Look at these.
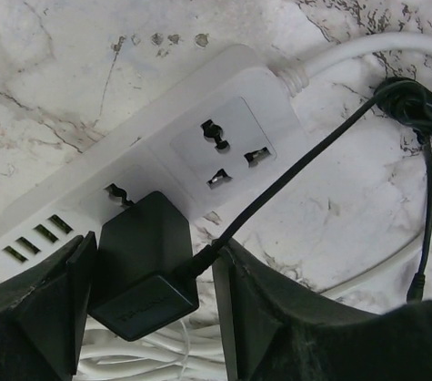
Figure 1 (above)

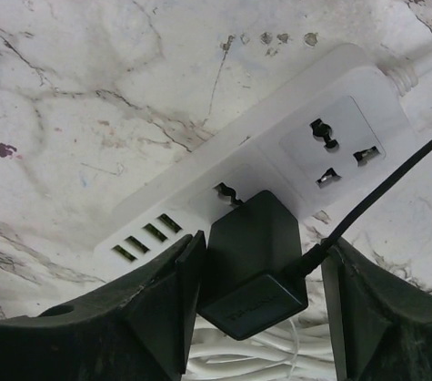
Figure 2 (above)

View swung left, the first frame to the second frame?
yes

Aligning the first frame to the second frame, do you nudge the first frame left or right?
right

